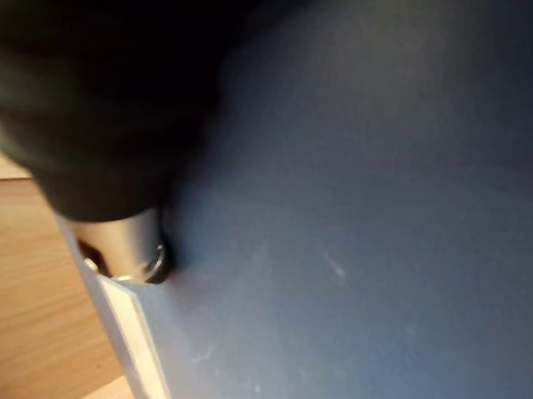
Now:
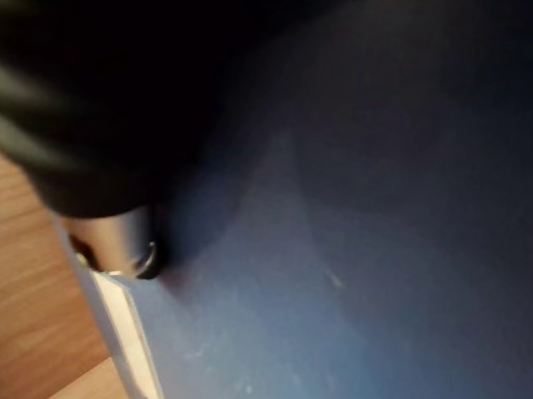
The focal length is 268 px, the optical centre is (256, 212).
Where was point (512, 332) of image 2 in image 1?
out of view
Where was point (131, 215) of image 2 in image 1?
on the gripper
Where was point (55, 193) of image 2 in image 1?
on the gripper
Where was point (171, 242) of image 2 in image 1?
on the gripper
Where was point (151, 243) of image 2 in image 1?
on the gripper
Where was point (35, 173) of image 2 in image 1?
on the gripper
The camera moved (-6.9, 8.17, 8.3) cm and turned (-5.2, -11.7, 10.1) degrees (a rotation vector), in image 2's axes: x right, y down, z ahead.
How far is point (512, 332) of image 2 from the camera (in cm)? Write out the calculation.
Match in image 1: out of view, so can't triangulate
Depth ≈ 4.5 cm
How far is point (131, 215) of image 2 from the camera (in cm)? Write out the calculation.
Match in image 1: it moves with the camera, so can't triangulate
Depth ≈ 8.5 cm
